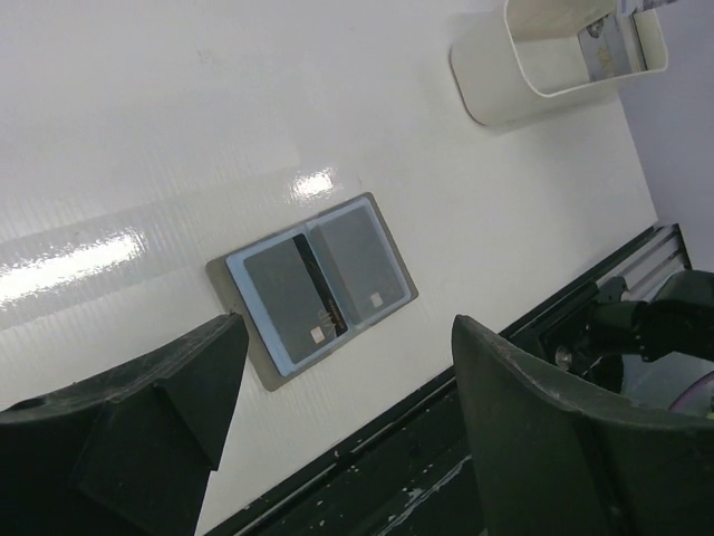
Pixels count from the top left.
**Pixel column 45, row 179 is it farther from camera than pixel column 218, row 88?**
No.

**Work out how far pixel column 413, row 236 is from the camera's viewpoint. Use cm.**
40.5 cm.

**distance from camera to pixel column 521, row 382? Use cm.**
8.6 cm.

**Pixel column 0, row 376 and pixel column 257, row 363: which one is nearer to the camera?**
Pixel column 0, row 376.

